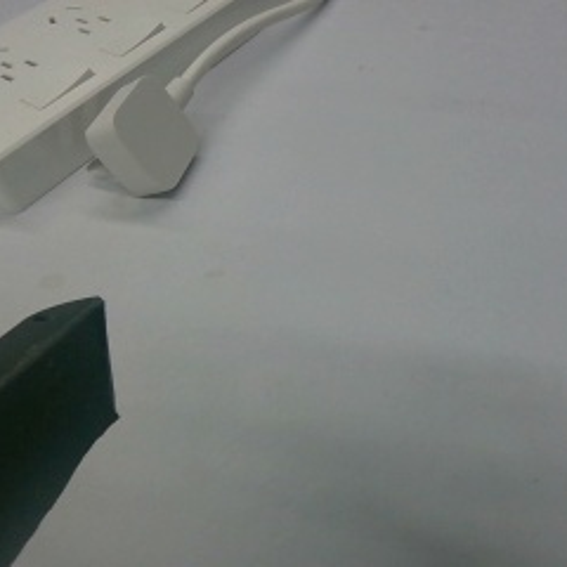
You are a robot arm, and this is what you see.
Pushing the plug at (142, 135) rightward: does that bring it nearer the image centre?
yes
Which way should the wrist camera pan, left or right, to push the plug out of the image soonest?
right
